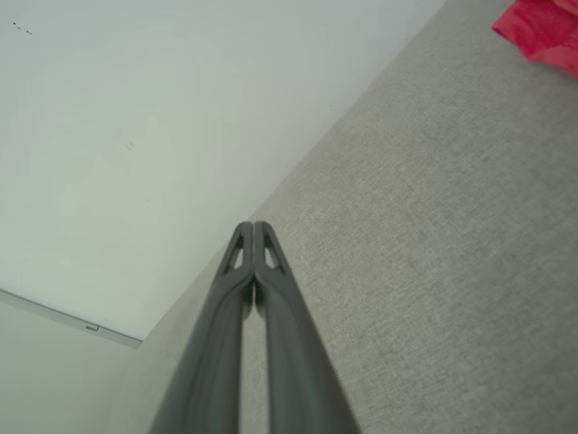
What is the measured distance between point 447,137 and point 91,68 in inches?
23.45

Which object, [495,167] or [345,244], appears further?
[345,244]

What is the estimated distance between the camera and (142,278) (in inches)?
32.06

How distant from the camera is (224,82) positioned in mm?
548

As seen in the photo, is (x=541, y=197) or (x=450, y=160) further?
(x=450, y=160)

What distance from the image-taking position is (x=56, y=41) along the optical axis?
472 millimetres

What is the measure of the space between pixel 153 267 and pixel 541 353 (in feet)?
2.69

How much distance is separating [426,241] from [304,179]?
0.22 meters

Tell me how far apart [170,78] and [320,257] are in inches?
18.22

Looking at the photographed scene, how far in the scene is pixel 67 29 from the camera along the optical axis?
46.6 cm

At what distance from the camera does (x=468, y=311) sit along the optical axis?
0.565ft

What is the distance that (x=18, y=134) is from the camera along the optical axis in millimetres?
552

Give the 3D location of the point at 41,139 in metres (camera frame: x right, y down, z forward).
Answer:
(-0.529, -0.167, 0.564)

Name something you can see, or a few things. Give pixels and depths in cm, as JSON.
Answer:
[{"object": "garment", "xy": [571, 36], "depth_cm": 19.1}]

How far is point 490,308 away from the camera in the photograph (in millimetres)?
166

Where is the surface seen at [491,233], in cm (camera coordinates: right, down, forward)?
(11.5, 0.9, 18.3)

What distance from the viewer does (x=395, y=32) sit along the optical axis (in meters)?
0.54

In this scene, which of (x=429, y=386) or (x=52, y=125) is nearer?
(x=429, y=386)
